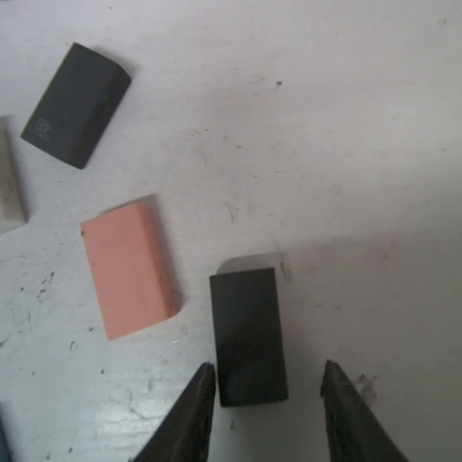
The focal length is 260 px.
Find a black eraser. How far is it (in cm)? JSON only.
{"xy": [77, 106], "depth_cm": 10.8}
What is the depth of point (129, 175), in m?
0.114
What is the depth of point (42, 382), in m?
0.106
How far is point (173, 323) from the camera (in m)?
0.107
